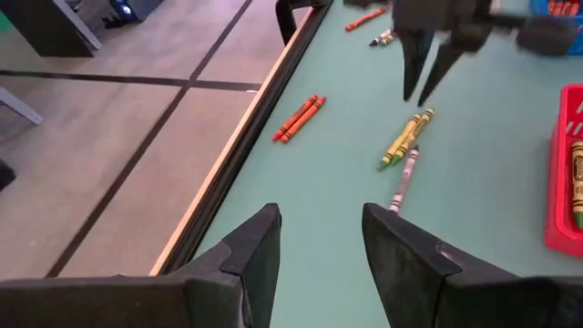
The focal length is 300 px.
[request] how far away is the spot at (x=494, y=16) from the camera in this shot
Use millimetres. Tell me briefly.
[reply] Approximately 236 mm.
[request] Compute the depth of the spot at (x=188, y=147) in camera coordinates. Use millimetres. Tell me briefly.
[reply] I'd say 1713 mm.
[request] In three-dimensional space, how far apart are the spot at (x=188, y=147) and the spot at (x=455, y=71) (millimetres)? Tell me briefly.
[reply] Just about 1565 mm.
[request] Could you check if the spot at (x=267, y=189) is closer to the camera than 200 mm?
[reply] no
[request] What's the z-distance of the spot at (x=106, y=220) from the camera (millimetres)? Tell me briefly.
[reply] Roughly 1586 mm.
[request] Which is farther from the spot the photo was taken from, the spot at (x=254, y=220) or the spot at (x=8, y=60)? Tell me briefly.
[reply] Farther: the spot at (x=8, y=60)
[request] Say how far the spot at (x=8, y=60) is from the spot at (x=106, y=220). Use millimetres. Tell me briefly.
[reply] About 3309 mm.
[request] How far does the camera sit from the spot at (x=455, y=71) (millimetres)? Tell me briefly.
[reply] It's roughly 388 mm from the lens.
